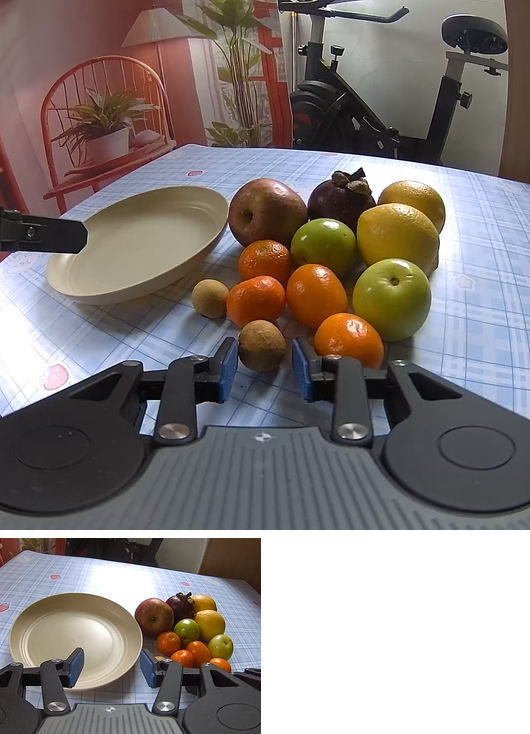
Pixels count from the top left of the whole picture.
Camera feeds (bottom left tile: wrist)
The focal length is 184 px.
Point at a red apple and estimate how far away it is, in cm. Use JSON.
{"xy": [153, 616], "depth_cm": 28.1}
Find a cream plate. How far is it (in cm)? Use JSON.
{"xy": [55, 614], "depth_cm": 31.4}
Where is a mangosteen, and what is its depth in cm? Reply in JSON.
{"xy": [180, 605], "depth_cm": 31.0}
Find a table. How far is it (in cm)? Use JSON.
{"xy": [90, 579], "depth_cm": 44.5}
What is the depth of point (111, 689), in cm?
22.0
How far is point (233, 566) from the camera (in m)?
0.63
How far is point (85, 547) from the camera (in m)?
1.26
